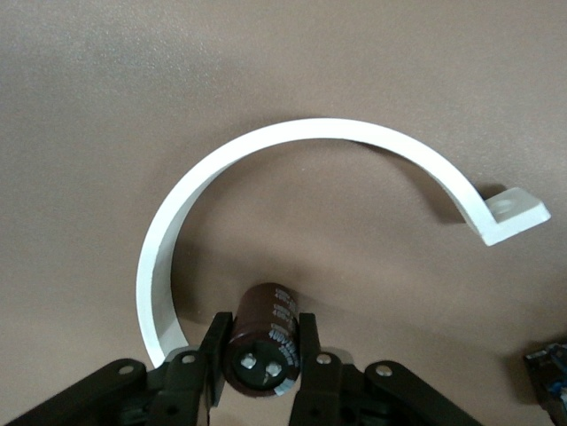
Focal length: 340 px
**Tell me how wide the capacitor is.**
My estimate is 0.026 meters.

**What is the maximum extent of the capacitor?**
around 0.049 meters

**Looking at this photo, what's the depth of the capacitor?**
It's 0.125 meters away.

